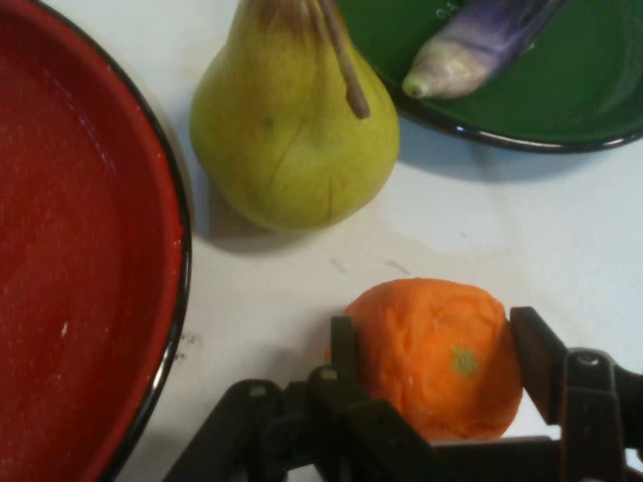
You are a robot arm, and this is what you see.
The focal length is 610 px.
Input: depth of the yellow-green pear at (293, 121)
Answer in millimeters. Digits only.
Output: 184
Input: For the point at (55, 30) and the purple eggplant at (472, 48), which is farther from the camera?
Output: purple eggplant at (472, 48)
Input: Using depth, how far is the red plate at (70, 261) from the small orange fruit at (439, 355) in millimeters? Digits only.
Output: 133
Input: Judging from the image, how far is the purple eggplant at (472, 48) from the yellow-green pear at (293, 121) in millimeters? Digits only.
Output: 107
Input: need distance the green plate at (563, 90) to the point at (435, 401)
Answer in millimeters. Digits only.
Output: 202
